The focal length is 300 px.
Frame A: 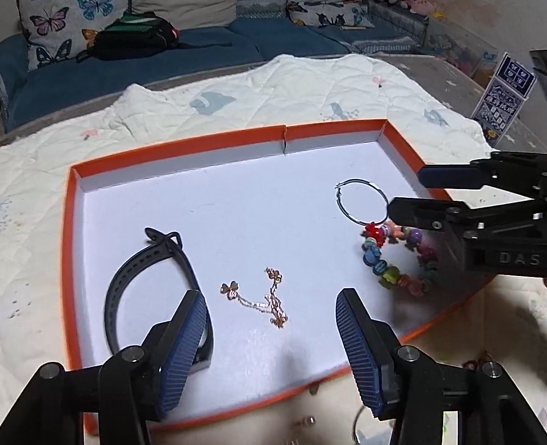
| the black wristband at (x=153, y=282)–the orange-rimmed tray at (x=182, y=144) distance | 10.9 cm |
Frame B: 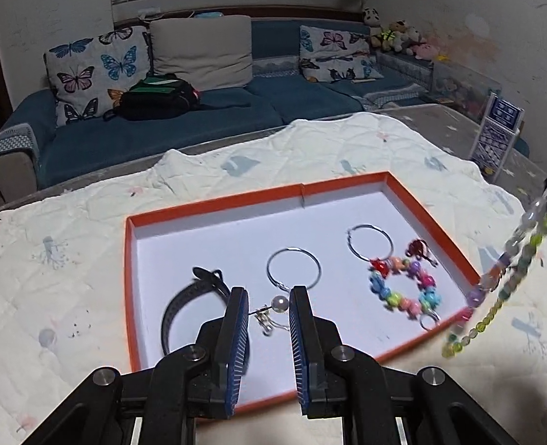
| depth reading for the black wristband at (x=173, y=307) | 22.0 cm |
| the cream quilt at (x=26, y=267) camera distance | 24.4 cm |
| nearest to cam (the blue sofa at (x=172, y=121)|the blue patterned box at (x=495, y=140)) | the blue patterned box |
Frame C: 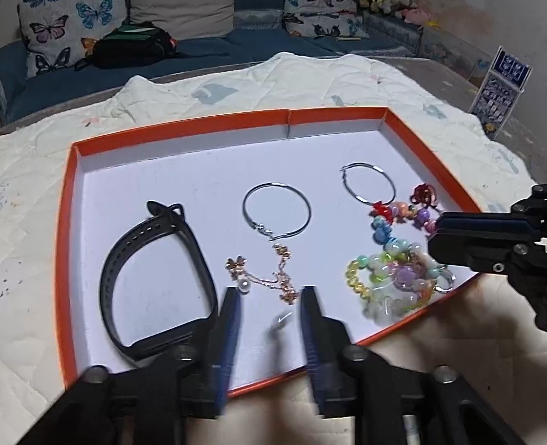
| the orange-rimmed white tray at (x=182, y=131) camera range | 22.2 cm |
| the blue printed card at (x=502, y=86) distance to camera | 30.6 cm |
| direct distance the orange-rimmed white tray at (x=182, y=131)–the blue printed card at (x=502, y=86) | 43.0 cm |
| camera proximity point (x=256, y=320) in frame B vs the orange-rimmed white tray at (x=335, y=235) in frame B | point (x=256, y=320) in frame B |
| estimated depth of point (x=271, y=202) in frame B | 31.3 cm |
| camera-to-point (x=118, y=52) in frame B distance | 126.6 cm |
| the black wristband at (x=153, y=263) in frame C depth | 17.1 cm |
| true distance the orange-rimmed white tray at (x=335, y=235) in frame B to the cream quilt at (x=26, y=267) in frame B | 34.1 cm |
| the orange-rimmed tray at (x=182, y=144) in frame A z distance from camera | 22.4 cm |
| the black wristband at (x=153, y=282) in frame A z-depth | 18.3 cm |
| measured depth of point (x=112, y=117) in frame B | 129.7 cm |
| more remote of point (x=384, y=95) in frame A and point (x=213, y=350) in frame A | point (x=384, y=95) in frame A |
